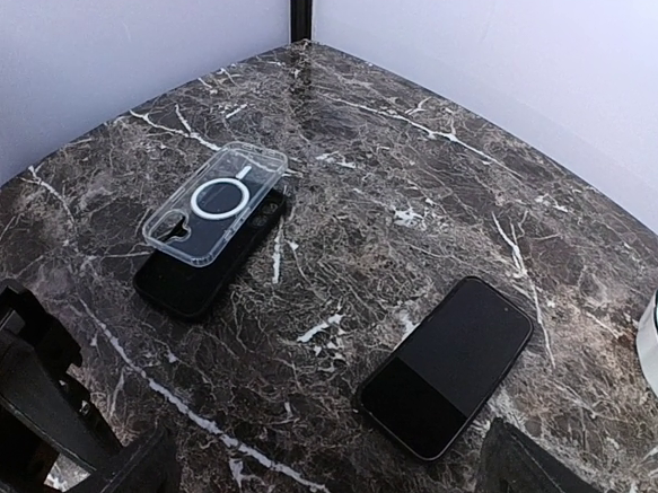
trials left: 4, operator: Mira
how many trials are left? 4 trials
Estimate the camera's range to point 526,125. Measure in mm. Leave out the unit. 480
Please compare point 623,293 and point 245,122 and say which is nearer to the camera. point 623,293
Which sits in front relative to the camera, point 405,103 or point 313,363? point 313,363
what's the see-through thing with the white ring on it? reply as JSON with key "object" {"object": "clear phone case"}
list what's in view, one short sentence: A black phone, a clear phone case on top of a black case-like item, a dark marbled table, black gripper parts and part of a white object at the right edge.
Need depth of the phone at 448,367 from the camera. Measure in mm. Leave out the unit. 257
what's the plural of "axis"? The plural of "axis" is "axes".
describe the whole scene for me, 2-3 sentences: A dark marbled tabletop with white veins sits against pale walls or panels. A black phone lies on the right, and a clear case rests on a black case-like item on the left. Black gripper parts show at the bottom corners.
